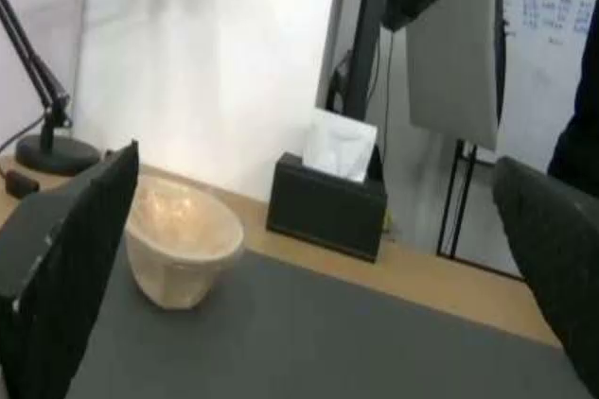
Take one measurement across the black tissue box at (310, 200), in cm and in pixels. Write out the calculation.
True size ≈ 19.3 cm
Opposite edges: (270, 194), (384, 213)
Size in pixels = √((384 − 270)² + (213 − 194)²) = 116 px
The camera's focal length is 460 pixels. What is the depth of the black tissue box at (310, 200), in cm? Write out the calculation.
Depth = focal length × true size / size in pixels = 460 × 19.3 / 116 = 76.5 cm
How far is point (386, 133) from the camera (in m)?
3.046
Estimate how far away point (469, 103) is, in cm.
187.6
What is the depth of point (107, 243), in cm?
11.1
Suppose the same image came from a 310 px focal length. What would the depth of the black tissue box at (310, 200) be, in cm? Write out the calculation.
Depth = focal length × true size / size in pixels = 310 × 19.3 / 116 = 51.6 cm
